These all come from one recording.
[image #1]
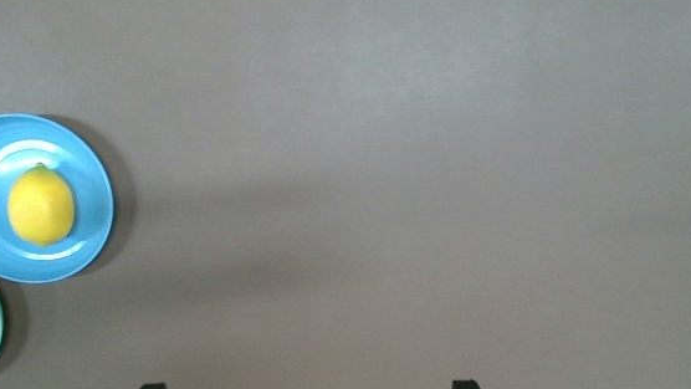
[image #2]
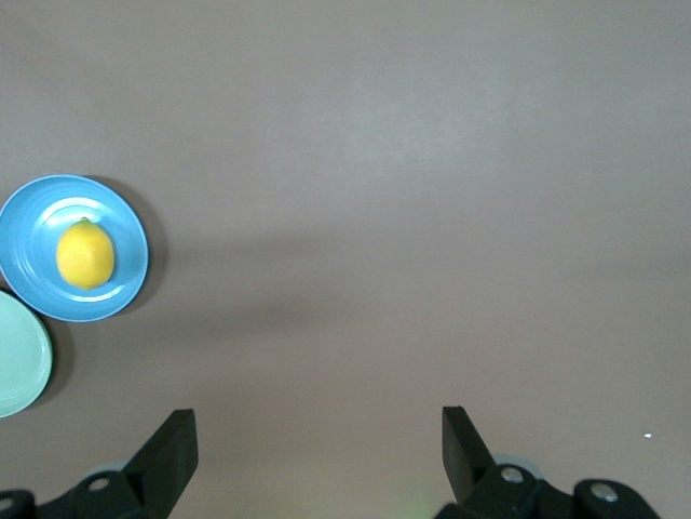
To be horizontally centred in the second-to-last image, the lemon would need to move right.
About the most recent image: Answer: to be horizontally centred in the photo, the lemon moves right.
